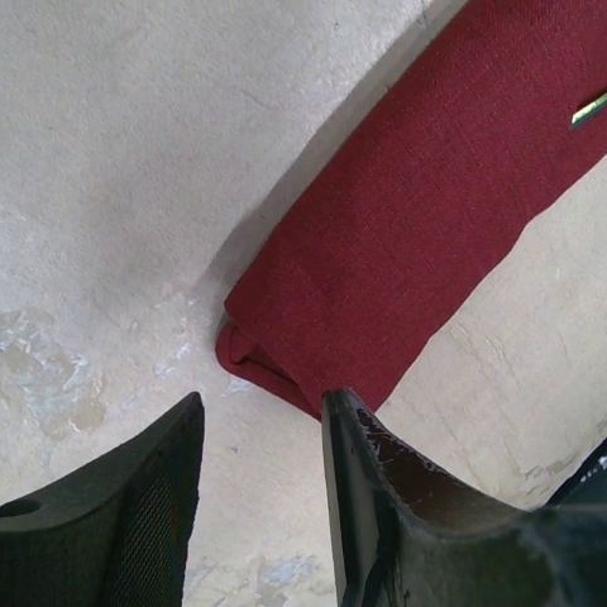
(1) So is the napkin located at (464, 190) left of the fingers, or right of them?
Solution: right
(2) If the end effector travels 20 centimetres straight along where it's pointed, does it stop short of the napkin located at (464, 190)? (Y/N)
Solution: N
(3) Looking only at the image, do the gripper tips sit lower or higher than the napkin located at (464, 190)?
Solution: lower
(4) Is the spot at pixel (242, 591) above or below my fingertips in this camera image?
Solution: below
